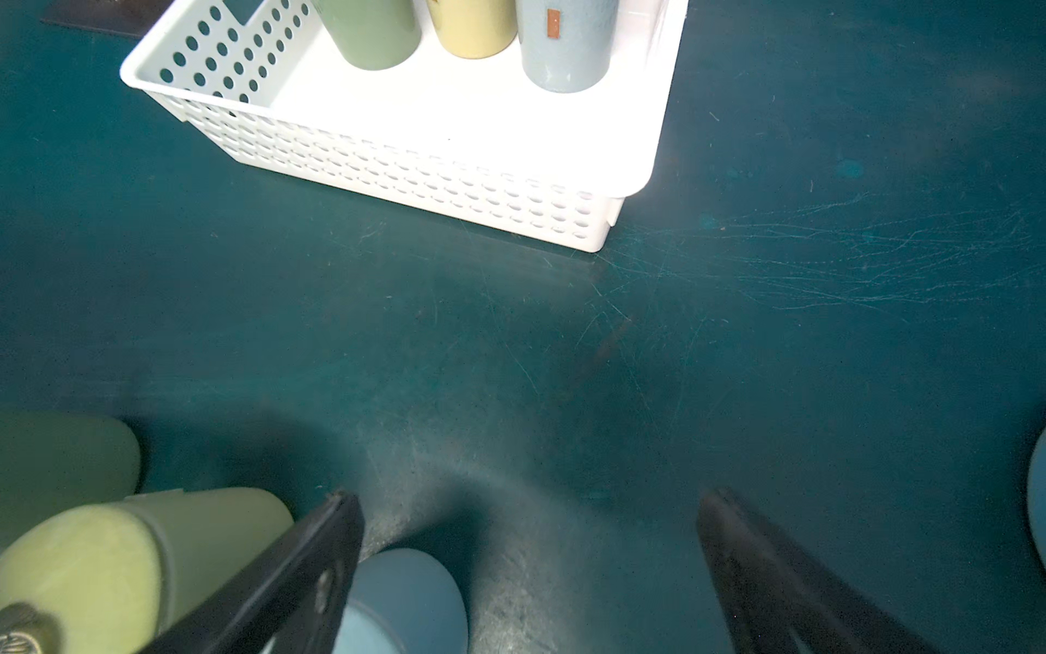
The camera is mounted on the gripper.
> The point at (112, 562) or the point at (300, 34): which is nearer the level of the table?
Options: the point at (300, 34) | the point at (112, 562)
the point at (300, 34)
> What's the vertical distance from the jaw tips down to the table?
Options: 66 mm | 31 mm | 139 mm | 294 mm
139 mm
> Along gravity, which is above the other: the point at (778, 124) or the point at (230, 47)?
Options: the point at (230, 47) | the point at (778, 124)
the point at (230, 47)
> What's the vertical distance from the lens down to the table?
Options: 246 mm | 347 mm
246 mm
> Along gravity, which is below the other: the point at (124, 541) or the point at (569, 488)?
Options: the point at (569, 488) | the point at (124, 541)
the point at (569, 488)
